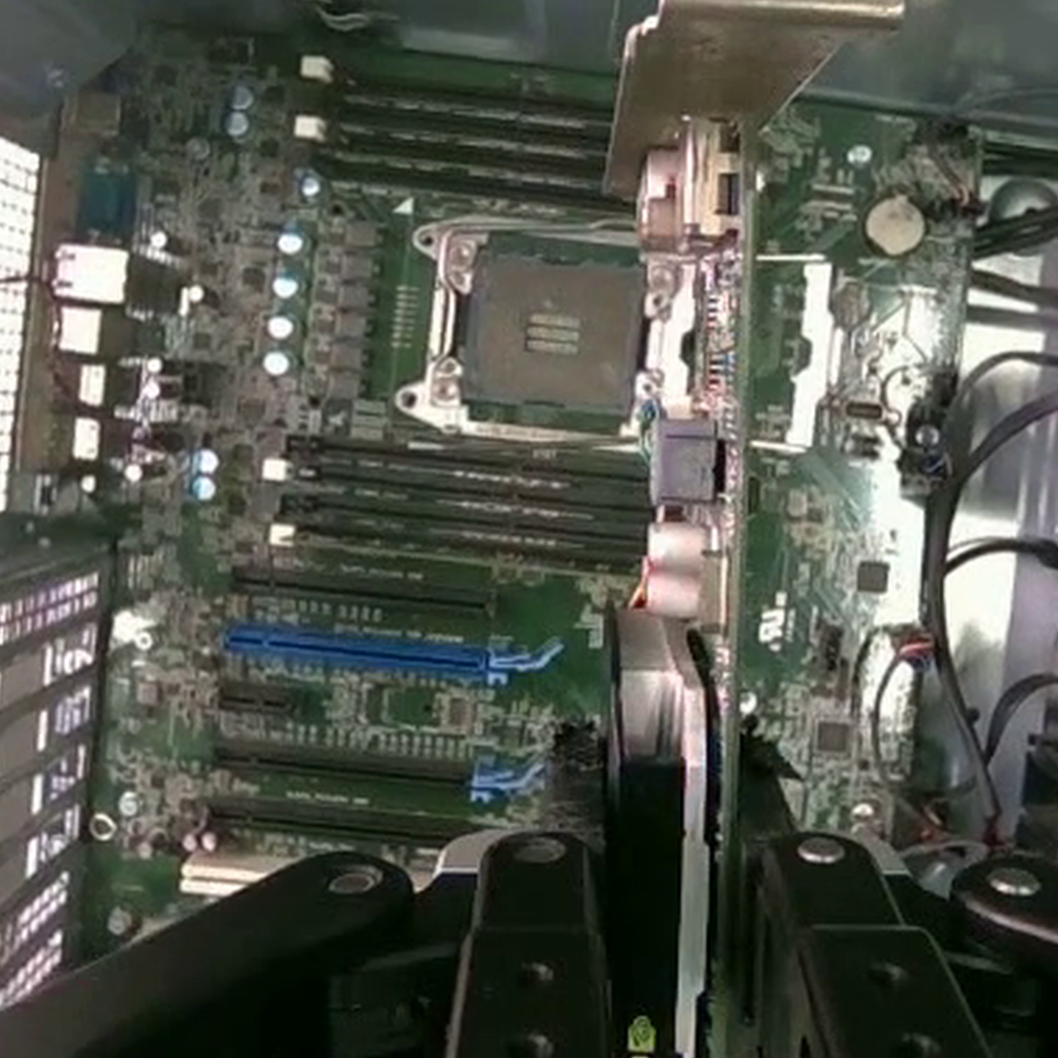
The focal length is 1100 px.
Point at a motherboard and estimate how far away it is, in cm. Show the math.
Position in the image: (383, 372)
Edge pixels: (59, 494), (938, 454)
Size in the image = sqrt((938 - 59)**2 + (494 - 454)**2) = 880 px
Physical size ~ 29.9 cm
Distance = focal length * physical size / size in the image = 1100 * 29.9 / 880 = 37.4 cm
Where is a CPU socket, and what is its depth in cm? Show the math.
Position in the image: (559, 330)
Edge pixels: (536, 442), (559, 226)
Size in the image = sqrt((559 - 536)**2 + (442 - 226)**2) = 217 px
Physical size ~ 7.5 cm
Distance = focal length * physical size / size in the image = 1100 * 7.5 / 217 = 38.0 cm
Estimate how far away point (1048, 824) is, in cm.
33.1
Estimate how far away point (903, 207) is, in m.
0.379
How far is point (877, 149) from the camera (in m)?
0.383
